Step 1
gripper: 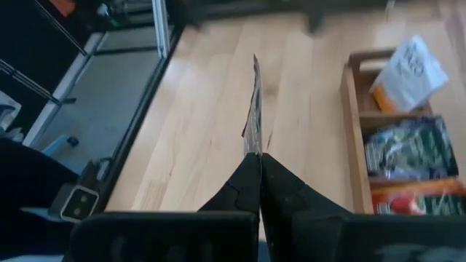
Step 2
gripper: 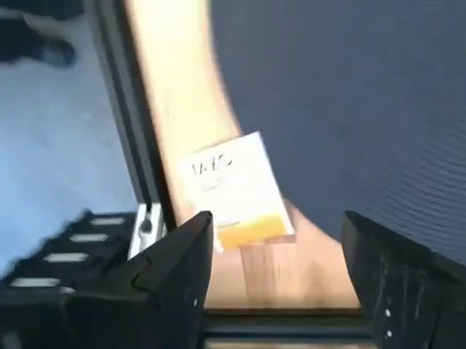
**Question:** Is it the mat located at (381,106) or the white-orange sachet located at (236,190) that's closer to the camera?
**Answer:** The mat

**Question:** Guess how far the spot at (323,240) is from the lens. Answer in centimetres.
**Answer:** 24.0 cm

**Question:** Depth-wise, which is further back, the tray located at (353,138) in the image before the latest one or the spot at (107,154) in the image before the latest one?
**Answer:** The spot at (107,154) in the image before the latest one

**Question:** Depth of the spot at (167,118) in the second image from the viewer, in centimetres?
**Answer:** 23.3 cm

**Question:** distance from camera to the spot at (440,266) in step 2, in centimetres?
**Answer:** 6.4 cm

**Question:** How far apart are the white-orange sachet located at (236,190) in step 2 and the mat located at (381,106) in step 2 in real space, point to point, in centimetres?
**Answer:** 11.7 cm

